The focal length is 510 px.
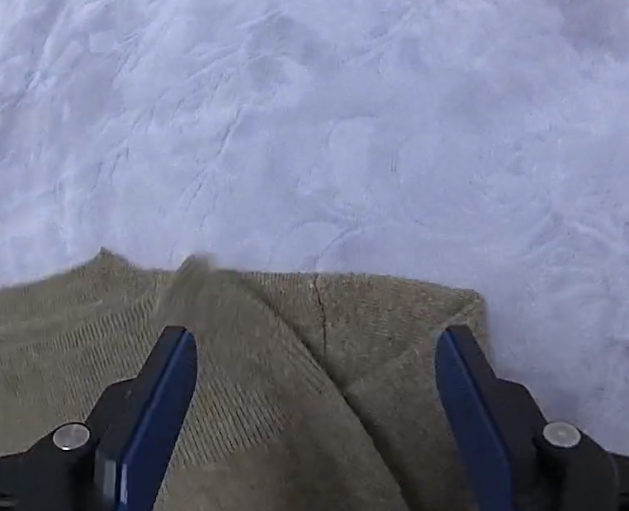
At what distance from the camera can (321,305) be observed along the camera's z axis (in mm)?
228

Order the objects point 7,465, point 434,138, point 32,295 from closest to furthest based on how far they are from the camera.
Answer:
1. point 7,465
2. point 434,138
3. point 32,295

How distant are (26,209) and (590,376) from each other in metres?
0.338

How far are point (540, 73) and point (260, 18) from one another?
0.165 meters

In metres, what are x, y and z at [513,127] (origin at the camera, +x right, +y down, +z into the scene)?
(0.092, -0.058, 0.217)

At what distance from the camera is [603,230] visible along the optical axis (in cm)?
19.4

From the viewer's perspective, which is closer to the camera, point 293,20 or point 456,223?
point 456,223

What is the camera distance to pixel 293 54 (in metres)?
0.265

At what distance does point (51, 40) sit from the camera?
0.340m

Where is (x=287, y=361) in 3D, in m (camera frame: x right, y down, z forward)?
(-0.012, 0.047, 0.221)

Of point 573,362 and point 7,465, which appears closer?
point 7,465

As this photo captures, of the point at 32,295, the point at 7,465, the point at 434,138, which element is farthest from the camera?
the point at 32,295

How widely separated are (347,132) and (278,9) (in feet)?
0.323

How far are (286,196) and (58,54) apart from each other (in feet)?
0.775

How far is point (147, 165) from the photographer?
10.98 inches

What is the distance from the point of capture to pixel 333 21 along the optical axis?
0.262 meters

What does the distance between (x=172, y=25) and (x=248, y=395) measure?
237mm

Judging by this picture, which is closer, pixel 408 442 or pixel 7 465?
pixel 7 465

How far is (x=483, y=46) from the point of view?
22.8 centimetres

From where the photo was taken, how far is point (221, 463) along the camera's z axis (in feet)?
0.712

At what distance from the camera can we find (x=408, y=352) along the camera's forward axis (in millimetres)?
208

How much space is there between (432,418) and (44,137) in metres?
0.301

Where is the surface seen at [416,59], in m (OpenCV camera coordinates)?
(0.052, -0.098, 0.240)
